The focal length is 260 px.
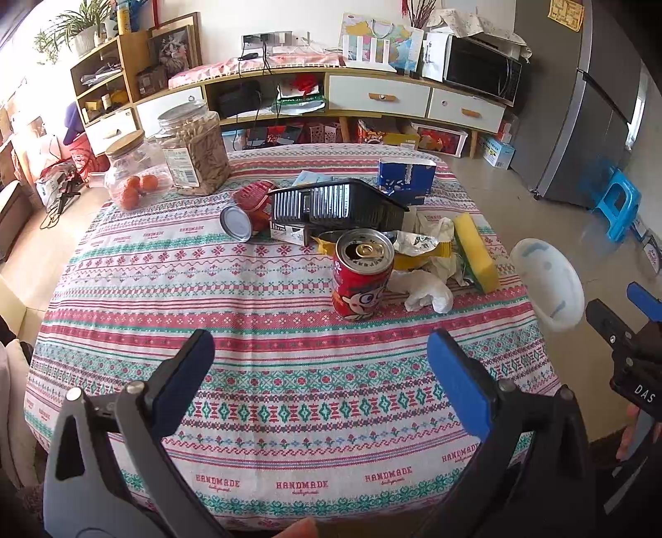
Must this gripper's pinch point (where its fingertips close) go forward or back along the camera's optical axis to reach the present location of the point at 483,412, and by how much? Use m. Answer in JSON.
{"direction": "back", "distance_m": 0.073}

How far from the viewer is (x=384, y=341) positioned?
237 mm

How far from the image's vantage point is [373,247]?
0.206 meters

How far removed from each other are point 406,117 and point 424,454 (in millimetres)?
1258

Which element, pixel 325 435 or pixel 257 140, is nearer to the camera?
pixel 325 435

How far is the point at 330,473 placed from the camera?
0.496 feet

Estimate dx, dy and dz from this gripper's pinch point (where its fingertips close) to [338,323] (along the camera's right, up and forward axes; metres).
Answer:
(0.019, -0.029, 0.121)

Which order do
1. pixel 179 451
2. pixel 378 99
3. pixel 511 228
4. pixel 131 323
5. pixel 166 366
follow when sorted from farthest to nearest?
pixel 378 99, pixel 511 228, pixel 131 323, pixel 179 451, pixel 166 366

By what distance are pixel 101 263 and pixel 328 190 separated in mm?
370

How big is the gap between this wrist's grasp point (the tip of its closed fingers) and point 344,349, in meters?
0.115

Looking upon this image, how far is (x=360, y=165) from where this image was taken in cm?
44.7

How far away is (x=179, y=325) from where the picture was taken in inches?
9.39

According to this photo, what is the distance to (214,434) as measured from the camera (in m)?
0.168

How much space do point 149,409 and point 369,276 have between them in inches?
6.59

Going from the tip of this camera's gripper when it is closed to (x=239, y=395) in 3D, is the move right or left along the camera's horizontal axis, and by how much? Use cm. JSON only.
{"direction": "left", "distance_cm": 7.2}

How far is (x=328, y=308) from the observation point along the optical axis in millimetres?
263

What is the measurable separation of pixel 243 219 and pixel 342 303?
0.157 m

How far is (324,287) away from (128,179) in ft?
1.264

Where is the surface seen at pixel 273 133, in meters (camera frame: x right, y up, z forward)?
(-0.209, 0.570, 1.028)

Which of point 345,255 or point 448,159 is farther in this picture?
point 448,159

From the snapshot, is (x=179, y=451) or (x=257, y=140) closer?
(x=179, y=451)

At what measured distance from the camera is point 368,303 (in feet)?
0.727

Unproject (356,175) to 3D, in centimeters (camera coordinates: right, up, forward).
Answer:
(6.3, 14.9, 42.6)

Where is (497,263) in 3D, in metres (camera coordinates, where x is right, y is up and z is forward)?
(0.259, -0.005, 0.307)

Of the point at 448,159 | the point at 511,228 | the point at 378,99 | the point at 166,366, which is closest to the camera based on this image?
the point at 166,366

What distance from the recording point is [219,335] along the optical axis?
0.233 meters

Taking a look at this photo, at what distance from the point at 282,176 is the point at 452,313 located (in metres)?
0.338
